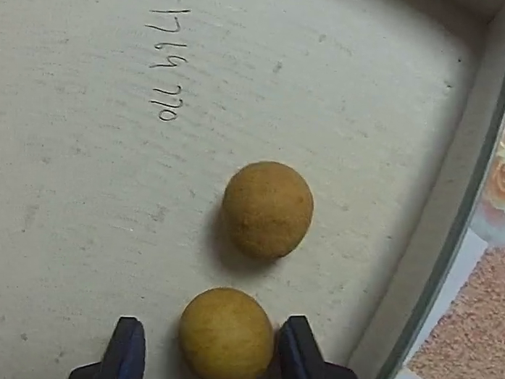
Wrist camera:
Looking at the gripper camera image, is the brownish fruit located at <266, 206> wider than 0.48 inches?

yes

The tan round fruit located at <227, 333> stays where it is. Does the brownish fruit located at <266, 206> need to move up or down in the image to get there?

down

